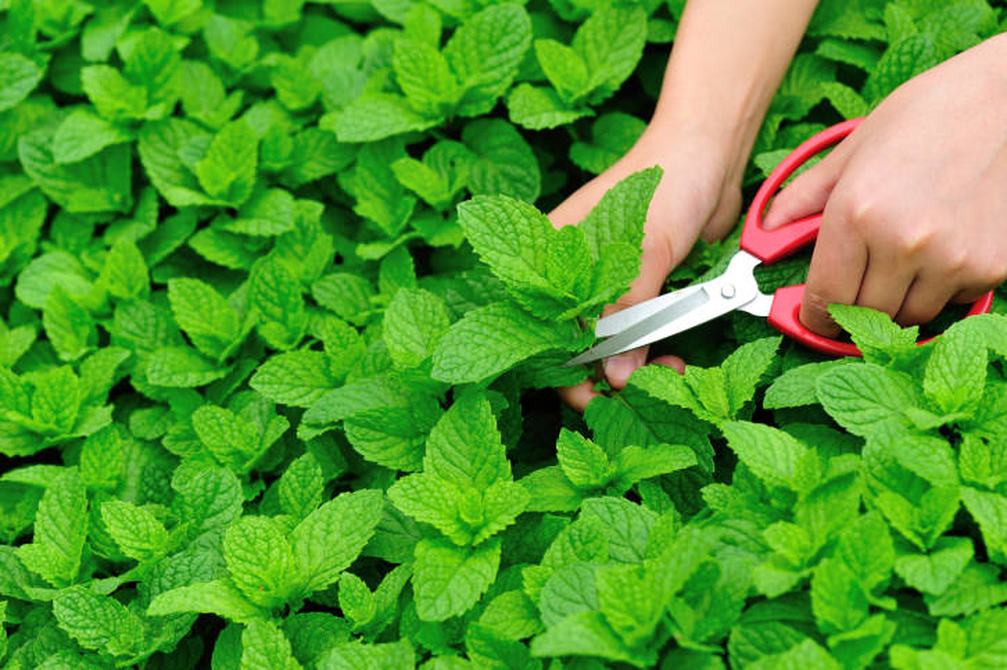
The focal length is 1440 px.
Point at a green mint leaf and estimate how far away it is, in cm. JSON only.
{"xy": [207, 601], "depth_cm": 52.2}
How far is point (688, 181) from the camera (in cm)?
62.5
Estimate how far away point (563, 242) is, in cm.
55.4
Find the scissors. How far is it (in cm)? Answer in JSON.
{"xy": [739, 278], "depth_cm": 59.2}
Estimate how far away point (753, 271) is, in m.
0.60
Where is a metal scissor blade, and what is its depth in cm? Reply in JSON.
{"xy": [681, 310], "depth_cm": 58.9}
